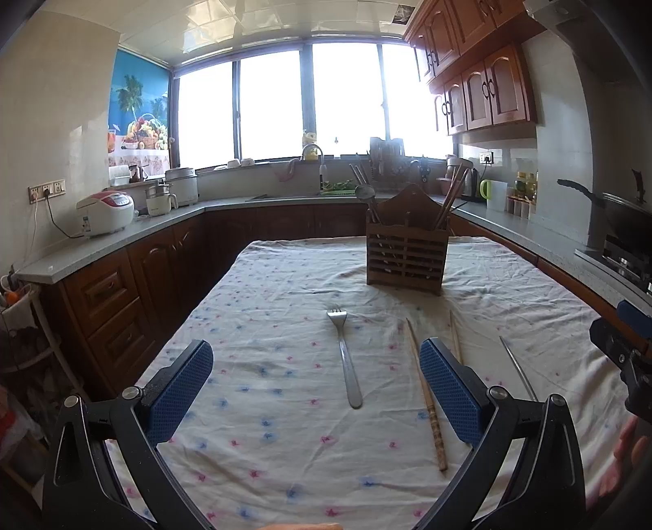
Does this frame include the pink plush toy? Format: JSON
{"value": false}

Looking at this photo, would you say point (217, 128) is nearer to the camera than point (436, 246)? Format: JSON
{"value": false}

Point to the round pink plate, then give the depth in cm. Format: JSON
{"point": null, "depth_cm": null}

